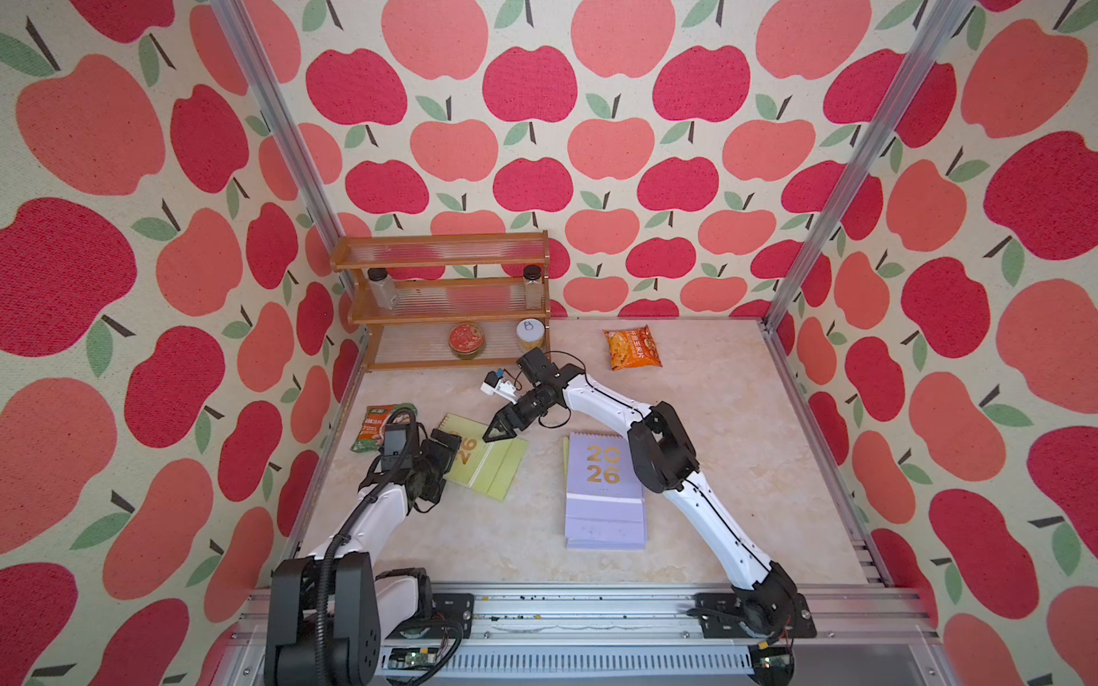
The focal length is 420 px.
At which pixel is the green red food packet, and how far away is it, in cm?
(376, 416), 100.2 cm
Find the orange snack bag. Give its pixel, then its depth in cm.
(625, 345), 111.6 cm
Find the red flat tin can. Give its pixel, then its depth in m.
(466, 340), 1.120 m
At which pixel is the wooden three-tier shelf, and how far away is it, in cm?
(462, 296), 119.4 cm
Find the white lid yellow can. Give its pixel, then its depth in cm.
(530, 330), 111.7 cm
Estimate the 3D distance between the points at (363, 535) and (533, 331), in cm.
70.7
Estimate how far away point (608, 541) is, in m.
0.798
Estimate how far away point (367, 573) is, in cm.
44.2
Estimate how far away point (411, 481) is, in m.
0.654
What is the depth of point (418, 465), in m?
0.750
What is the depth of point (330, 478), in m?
0.931
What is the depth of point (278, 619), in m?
0.412
